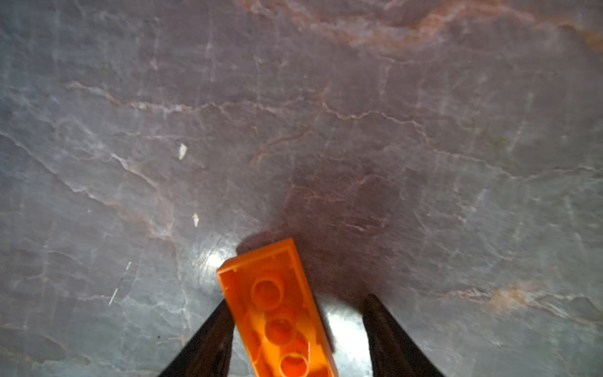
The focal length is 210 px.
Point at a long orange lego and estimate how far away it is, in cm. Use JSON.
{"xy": [262, 279], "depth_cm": 8.3}
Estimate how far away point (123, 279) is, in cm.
10.3
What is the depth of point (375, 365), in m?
0.083
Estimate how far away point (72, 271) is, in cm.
10.4
